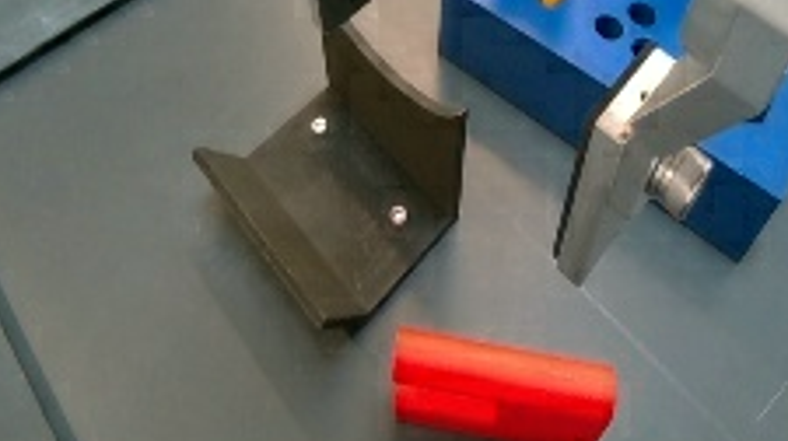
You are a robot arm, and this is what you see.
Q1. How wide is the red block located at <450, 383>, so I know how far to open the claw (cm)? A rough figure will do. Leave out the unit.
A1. 4

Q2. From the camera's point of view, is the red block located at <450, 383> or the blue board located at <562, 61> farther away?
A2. blue board

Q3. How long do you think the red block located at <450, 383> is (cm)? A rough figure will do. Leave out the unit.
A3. 10

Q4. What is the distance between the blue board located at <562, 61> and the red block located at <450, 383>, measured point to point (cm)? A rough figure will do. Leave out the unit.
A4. 17

